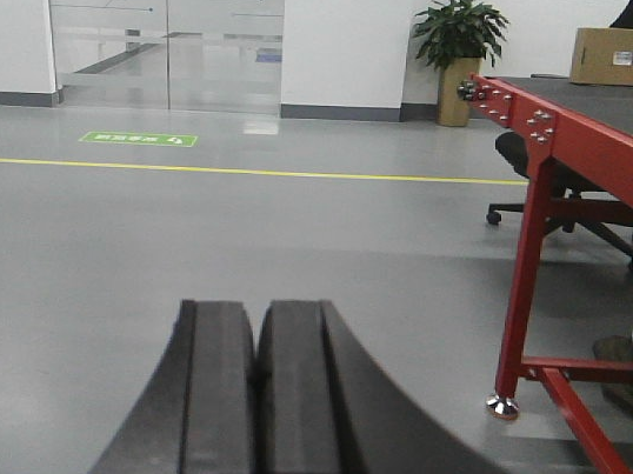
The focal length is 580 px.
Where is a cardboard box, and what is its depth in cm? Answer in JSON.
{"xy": [602, 55], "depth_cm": 159.4}
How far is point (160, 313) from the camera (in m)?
1.856
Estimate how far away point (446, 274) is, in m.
2.172
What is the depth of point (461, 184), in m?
3.172
